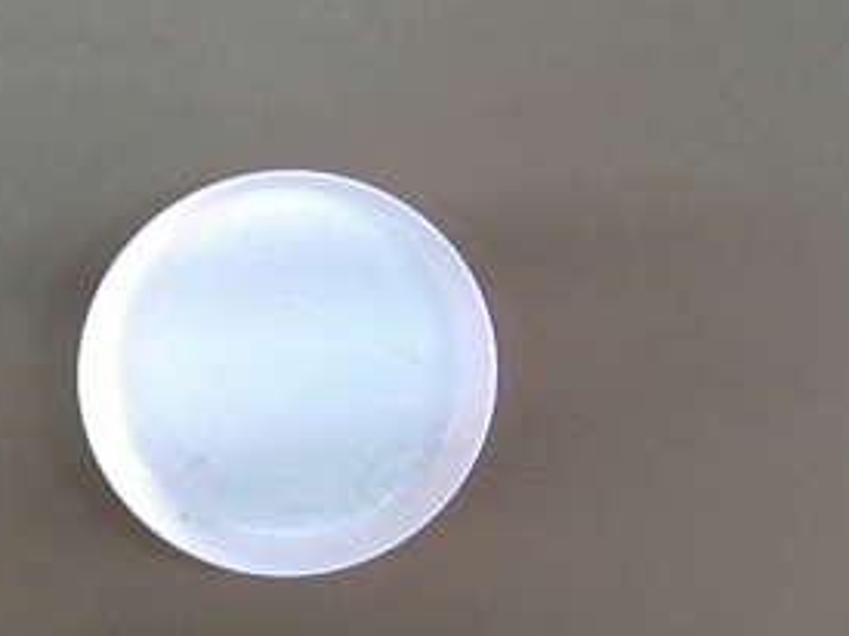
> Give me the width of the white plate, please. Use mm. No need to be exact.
approx. 184mm
